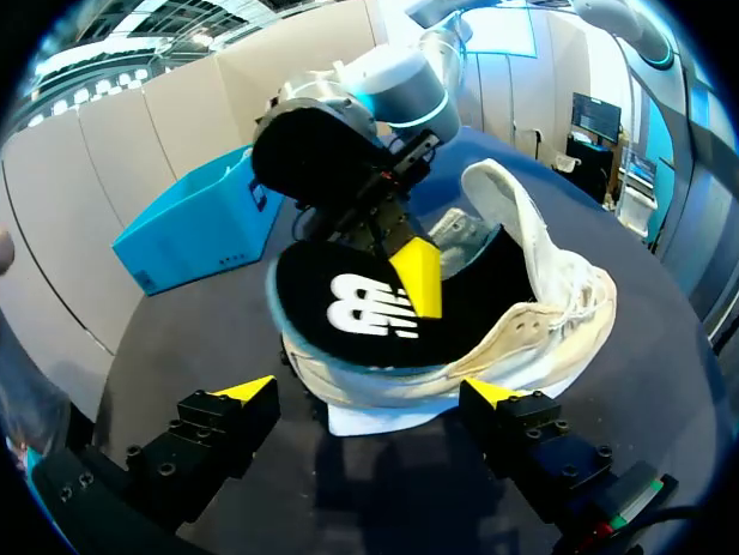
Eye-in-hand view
closer one? pixel x=343, y=315 / pixel x=231, y=361
=> Pixel x=343, y=315
Tell me the distance from the camera to pixel x=174, y=417.
=> Approximately 18.9 cm
Of the two, pixel x=256, y=138 and pixel x=375, y=124, which one is farther back?
=> Pixel x=375, y=124
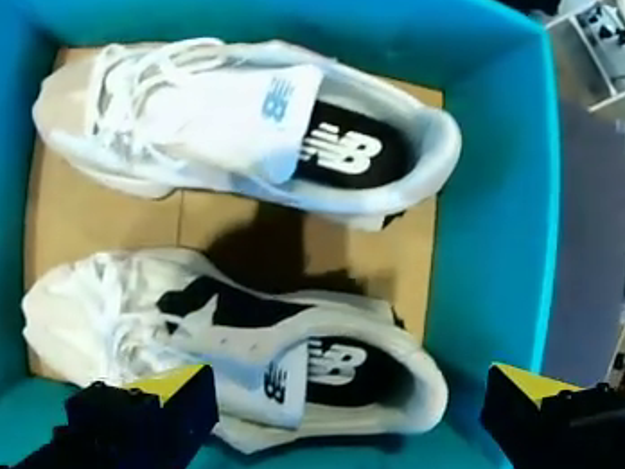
Tell me the distance from the camera to pixel x=297, y=92.
=> Approximately 17.7 cm
Of the two, pixel x=320, y=459 and pixel x=69, y=87, which one is farther back?
=> Pixel x=320, y=459
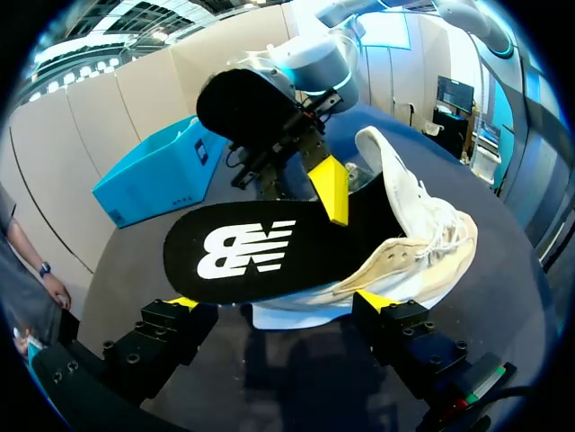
Tell me the distance from the camera to pixel x=359, y=113.
=> Approximately 63.1 cm
Of the two, pixel x=326, y=92 and pixel x=135, y=170, which one is farther back?
=> Pixel x=135, y=170
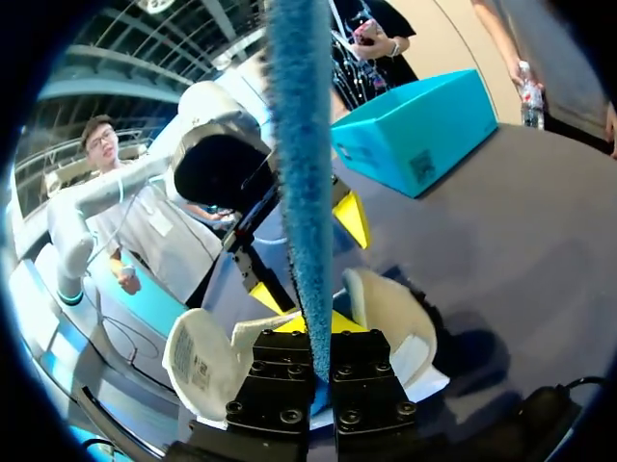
Tell me the distance from the camera to pixel x=188, y=105.
=> Approximately 19.6 cm
Of the two, pixel x=365, y=140 and pixel x=174, y=276, which one is farther back?
=> Pixel x=174, y=276
